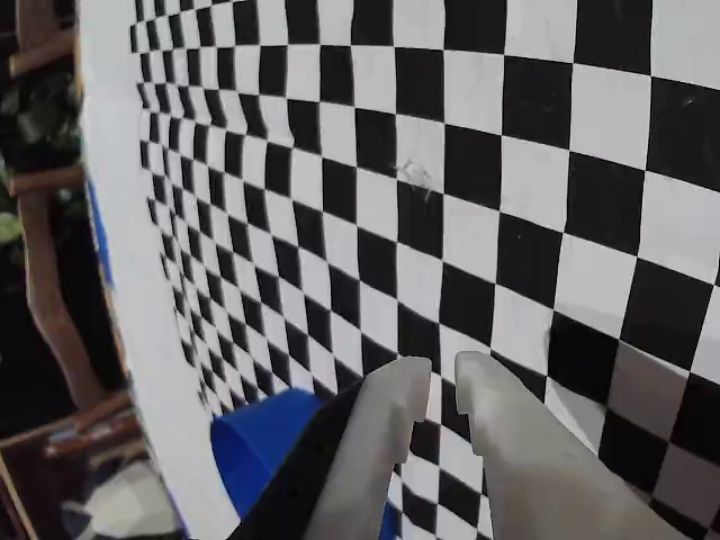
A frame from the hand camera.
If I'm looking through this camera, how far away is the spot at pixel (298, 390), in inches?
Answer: approx. 10.9 in
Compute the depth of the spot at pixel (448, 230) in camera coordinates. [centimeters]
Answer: approx. 17.2 cm
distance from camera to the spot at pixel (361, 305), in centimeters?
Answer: approx. 21.7 cm
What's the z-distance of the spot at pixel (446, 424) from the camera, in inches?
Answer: approx. 7.9 in
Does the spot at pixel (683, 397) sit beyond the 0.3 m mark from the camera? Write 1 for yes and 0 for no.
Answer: 0
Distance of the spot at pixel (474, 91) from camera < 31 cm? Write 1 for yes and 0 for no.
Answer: 1
